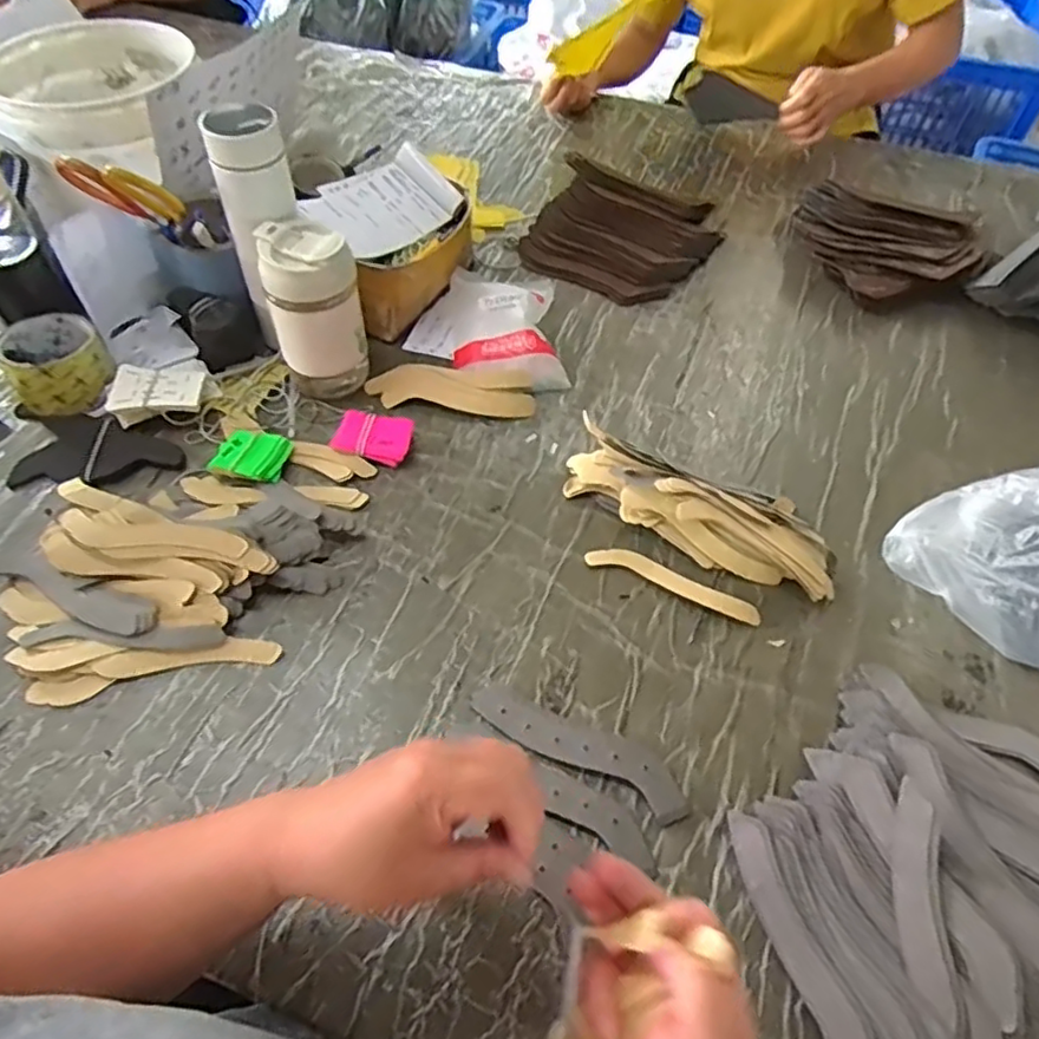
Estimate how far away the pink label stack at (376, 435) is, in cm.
68.9
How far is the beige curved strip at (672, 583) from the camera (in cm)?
60.6
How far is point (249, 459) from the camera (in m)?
0.662
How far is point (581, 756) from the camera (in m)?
0.517
